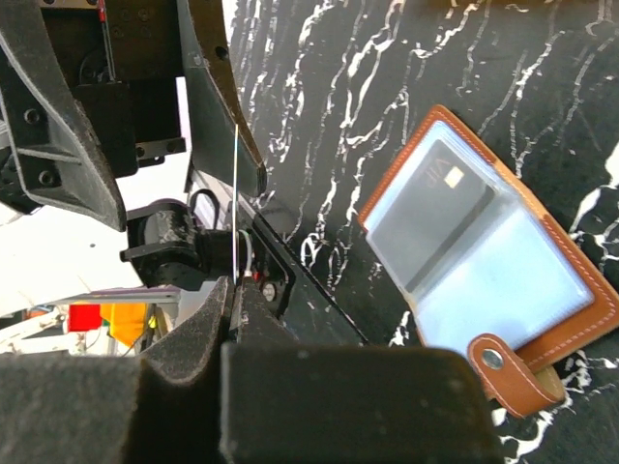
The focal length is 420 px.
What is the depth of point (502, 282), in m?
0.206
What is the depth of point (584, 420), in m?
0.186
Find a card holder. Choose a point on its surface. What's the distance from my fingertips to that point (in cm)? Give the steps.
Where the fingertips would meet: at (234, 286), depth: about 14.9 cm
Card holder: at (511, 297), depth: about 19.9 cm
Forward = object depth - fingertip depth = 19.9 - 14.9 = 5.0 cm
Right of the fingertips: about 13.0 cm
Down from the fingertips: about 1.2 cm
Total distance = sqrt(forward^2 + right^2 + down^2) = sqrt(5.0^2 + 13.0^2 + 1.2^2) = 14.0 cm
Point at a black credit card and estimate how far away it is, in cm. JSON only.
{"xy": [445, 197], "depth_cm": 24.7}
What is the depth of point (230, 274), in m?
0.482
